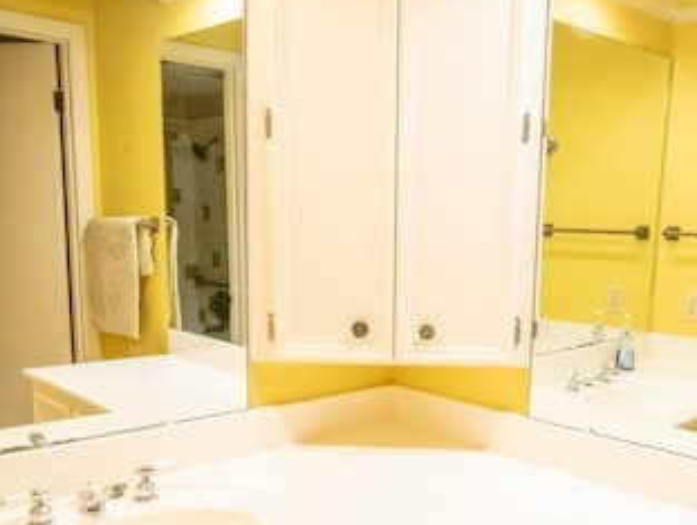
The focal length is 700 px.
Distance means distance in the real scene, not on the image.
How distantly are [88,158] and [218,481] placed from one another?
28.1 inches

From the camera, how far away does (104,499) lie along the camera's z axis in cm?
132

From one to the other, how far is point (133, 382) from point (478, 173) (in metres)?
0.87

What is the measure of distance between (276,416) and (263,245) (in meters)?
0.42

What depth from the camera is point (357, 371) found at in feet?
6.09

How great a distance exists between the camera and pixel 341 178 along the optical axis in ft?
5.12

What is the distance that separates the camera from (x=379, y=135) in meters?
1.55

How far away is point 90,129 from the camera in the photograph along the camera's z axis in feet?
4.91

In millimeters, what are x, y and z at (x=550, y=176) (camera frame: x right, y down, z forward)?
(455, -189, 1588)

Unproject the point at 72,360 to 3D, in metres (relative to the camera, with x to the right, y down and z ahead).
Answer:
(-0.56, 0.20, 1.46)

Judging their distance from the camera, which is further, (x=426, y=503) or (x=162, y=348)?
(x=162, y=348)

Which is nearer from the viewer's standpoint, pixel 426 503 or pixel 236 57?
pixel 426 503

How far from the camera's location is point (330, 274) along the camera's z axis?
5.16 ft

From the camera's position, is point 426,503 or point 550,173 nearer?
point 426,503

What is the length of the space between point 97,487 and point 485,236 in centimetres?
94

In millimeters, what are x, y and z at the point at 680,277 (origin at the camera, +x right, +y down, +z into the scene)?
(721, 33, 1491)

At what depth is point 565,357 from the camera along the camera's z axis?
63.7 inches

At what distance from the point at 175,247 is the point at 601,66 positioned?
1.03 m

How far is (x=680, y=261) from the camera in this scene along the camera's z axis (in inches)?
59.0

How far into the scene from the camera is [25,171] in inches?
55.7

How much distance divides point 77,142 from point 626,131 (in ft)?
3.86
